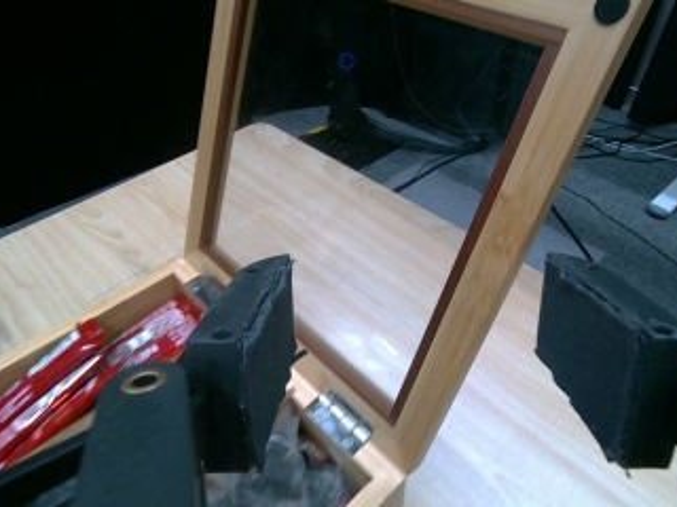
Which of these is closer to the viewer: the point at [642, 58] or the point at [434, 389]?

point at [434, 389]

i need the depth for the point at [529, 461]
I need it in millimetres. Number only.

301

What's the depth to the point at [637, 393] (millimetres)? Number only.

67

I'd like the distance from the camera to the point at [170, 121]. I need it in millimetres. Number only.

1486

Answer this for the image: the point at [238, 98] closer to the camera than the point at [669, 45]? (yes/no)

Yes

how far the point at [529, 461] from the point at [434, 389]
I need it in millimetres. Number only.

145

